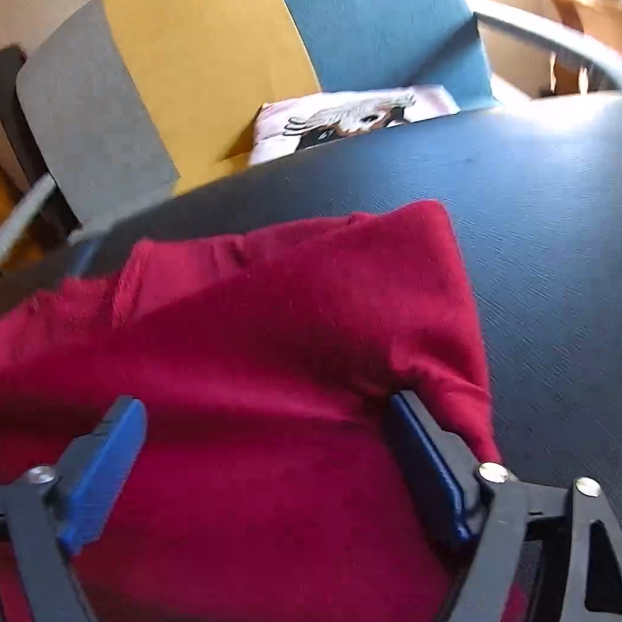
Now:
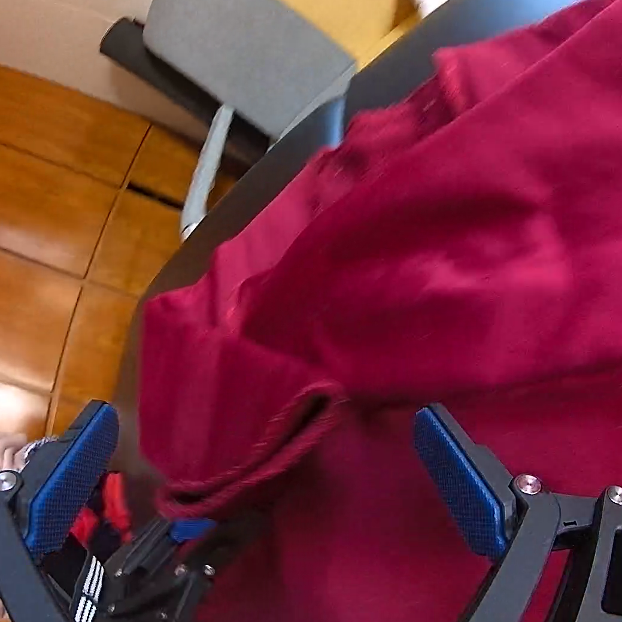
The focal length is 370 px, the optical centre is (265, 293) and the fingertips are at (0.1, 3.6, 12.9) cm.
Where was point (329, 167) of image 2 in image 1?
[36, 315]
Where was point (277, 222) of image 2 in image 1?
out of view
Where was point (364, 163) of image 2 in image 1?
[51, 329]
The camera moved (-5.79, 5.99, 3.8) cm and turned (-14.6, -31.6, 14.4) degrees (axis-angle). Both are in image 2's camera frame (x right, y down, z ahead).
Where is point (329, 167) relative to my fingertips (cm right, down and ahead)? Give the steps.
Same point in image 1: (36, 315)
Lens distortion: too large to triangulate
Depth by eye ≈ 24.4 cm
Right of the camera ≈ 4.5 cm
Down from the camera ≈ -8.7 cm
From the fingertips = (right, down, depth) - fingertips = (4.5, -8.7, 24.4) - (0.1, 3.6, 12.9) = (4.4, -12.3, 11.5) cm
If I closed now, would that point be between the fingertips? no
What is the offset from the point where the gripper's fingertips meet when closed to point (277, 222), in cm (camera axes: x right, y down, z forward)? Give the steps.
Same point in image 1: out of view, so can't triangulate
Depth by eye ≈ 28.3 cm
Right of the camera = (x - centre x) * depth / focal length = (277 - 265) * 28.3 / 370 = 0.9 cm
Down from the camera = (y - centre y) * depth / focal length = (222 - 293) * 28.3 / 370 = -5.4 cm
From the fingertips = (right, down, depth) - fingertips = (0.9, -5.4, 28.3) - (0.1, 3.6, 12.9) = (0.8, -9.0, 15.4) cm
If I closed now, would that point be between the fingertips? no
